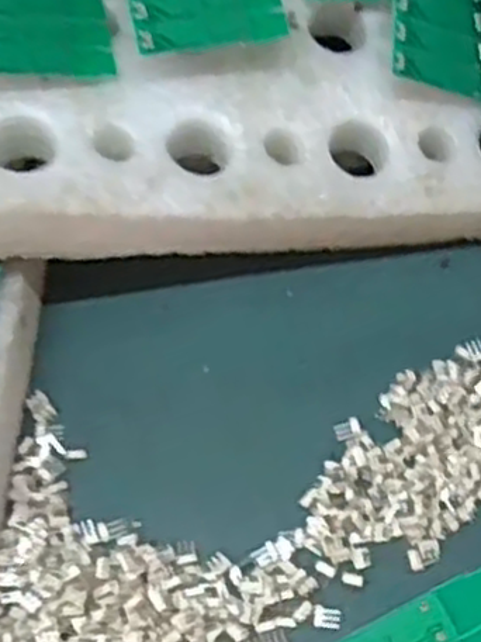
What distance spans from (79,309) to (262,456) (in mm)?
110

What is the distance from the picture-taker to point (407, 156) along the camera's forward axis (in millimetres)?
402

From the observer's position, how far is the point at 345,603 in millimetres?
354

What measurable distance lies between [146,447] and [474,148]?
0.193 metres

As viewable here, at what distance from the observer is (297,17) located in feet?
1.373

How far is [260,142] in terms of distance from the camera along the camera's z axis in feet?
1.294

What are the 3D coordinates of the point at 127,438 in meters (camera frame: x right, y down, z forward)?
(-0.047, 0.050, 0.398)

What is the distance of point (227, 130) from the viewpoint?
1.296 ft

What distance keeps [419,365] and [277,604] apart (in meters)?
0.119

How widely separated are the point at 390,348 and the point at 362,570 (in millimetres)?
100

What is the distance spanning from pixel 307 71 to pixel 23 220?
13.9 centimetres

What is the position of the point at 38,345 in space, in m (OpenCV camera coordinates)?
(-0.087, 0.011, 0.419)

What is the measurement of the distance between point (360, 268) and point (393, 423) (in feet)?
0.260

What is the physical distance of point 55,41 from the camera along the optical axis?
390mm

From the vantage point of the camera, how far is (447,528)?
363 mm

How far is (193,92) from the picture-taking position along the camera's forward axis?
1.294 feet

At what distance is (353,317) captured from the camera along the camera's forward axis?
41.3cm

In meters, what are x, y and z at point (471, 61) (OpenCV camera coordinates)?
(0.102, -0.115, 0.403)
